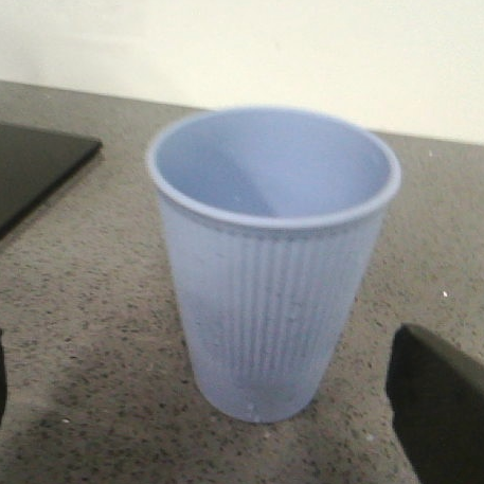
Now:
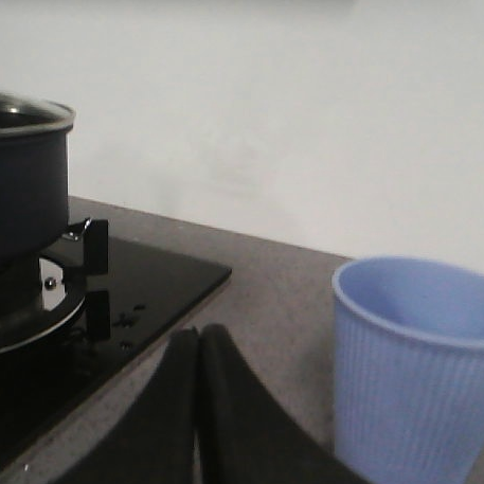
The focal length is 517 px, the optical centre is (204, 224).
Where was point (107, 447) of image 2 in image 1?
on the gripper
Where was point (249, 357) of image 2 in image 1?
[113, 244]
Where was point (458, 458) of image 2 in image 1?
[309, 349]
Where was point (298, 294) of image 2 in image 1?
hidden
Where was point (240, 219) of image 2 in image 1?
[117, 80]
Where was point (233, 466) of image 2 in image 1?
on the gripper
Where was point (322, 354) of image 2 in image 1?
hidden
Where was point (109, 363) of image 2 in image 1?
out of view
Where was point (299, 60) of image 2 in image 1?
out of view
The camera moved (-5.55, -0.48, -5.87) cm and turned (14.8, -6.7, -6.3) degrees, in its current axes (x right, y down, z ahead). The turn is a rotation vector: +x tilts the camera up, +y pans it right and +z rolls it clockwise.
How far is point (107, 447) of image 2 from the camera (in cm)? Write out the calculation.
Same point in image 1: it moves with the camera, so can't triangulate
Estimated depth ≈ 7.0 cm
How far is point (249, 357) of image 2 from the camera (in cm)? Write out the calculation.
Same point in image 1: (113, 244)
Lens distortion: small
Corrected for the turn = (113, 244) rotated by (-14.8, 6.7, 6.3) degrees = (163, 374)
Shift in x = 163 - 249 = -86 px
Pixels from centre = 163 - 204 = -41 px
Depth = (focal length · move right - pixels from centre · move ahead) / shift = (517 · (-5.55) - (-41) · (-5.87)) / (-86) = (-2869.35 - 240.67) / (-86) = -3110.02 / (-86) = 36.2 cm
